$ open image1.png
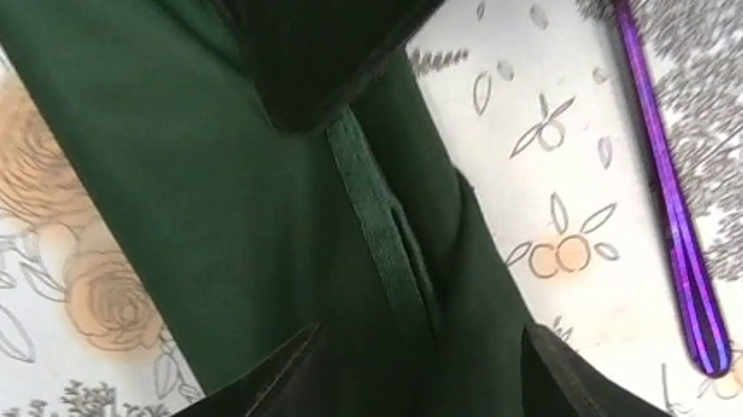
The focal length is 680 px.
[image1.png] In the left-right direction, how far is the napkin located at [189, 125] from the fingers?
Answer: Left: 5.6 cm.
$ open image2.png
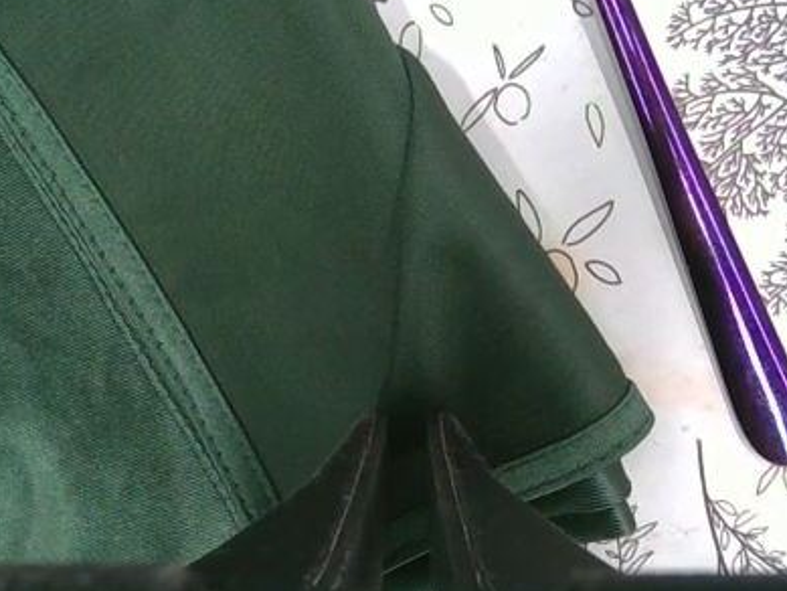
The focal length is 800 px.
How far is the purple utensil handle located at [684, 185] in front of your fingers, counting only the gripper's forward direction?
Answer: 2.5 cm.
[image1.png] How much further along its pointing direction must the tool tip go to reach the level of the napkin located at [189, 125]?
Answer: 4.5 cm.
